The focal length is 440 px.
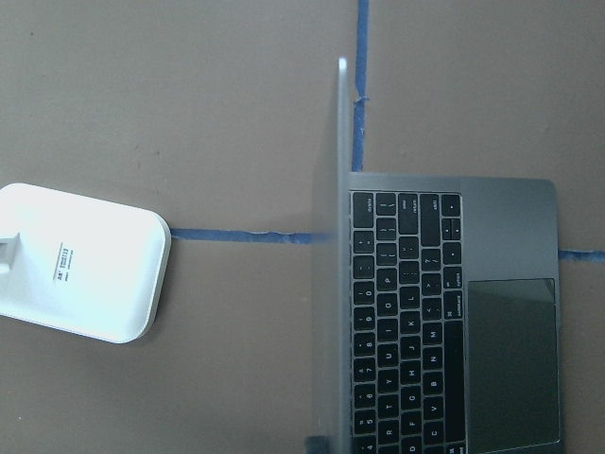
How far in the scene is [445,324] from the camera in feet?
1.157

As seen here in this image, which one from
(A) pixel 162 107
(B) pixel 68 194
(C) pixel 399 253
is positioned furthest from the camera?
(A) pixel 162 107

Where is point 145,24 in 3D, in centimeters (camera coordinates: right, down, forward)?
(-14.7, -19.1, 40.8)

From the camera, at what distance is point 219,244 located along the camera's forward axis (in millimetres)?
383

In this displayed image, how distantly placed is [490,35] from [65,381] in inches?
19.06

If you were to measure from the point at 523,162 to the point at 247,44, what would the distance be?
27.1 centimetres

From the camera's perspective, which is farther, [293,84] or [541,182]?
[293,84]

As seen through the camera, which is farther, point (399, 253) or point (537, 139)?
point (537, 139)

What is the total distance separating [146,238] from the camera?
36.9cm

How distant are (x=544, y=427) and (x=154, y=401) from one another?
1.055 ft

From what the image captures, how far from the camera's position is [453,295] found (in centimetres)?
35.5

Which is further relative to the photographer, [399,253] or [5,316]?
[5,316]

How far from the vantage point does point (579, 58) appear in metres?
0.387

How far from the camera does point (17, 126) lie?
408 mm

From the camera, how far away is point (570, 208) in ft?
1.242

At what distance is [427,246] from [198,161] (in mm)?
216

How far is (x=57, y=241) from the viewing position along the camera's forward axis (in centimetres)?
37.0

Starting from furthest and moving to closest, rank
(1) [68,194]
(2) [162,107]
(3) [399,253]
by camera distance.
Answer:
(2) [162,107] → (1) [68,194] → (3) [399,253]

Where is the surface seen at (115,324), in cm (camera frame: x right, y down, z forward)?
(-15.5, 7.9, 36.5)

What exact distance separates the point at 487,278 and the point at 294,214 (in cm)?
16.9

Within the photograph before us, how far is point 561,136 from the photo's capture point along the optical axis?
38.4 centimetres

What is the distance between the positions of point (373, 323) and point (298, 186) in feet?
0.444

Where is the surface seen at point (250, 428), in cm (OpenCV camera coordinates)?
(-4.5, 16.9, 37.3)
